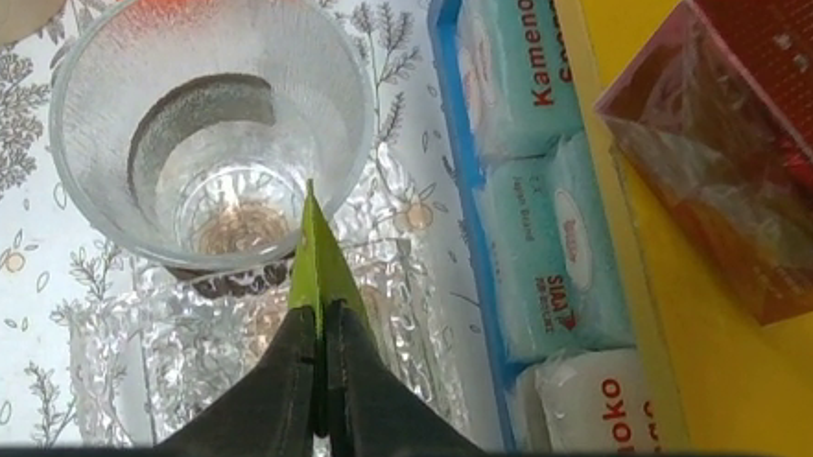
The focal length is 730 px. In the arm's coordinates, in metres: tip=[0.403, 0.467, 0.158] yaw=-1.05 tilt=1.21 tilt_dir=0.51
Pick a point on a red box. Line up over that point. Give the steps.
Red box: at (765, 111)
Where the gripper would land: (315, 396)
Gap right in the image ≈ 0.067 m
Gap up in the image ≈ 0.023 m
Image right, in the arm's axes = (cos(yaw), sin(yaw)) = (cos(-1.05), sin(-1.05)) = (0.498, -0.867)
Image up, in the arm's axes = (-sin(yaw), cos(yaw)) = (0.867, 0.498)
Move = gap right × image right + gap up × image up = 0.067 × (0.498, -0.867) + 0.023 × (0.867, 0.498) = (0.053, -0.047) m
Target = tip + move = (0.403, 0.467) + (0.053, -0.047) = (0.456, 0.420) m
Length of the move = √(0.053² + (-0.047)²) = 0.071 m
Already lined up (within 0.02 m)? 0.071 ≥ 0.02, so no
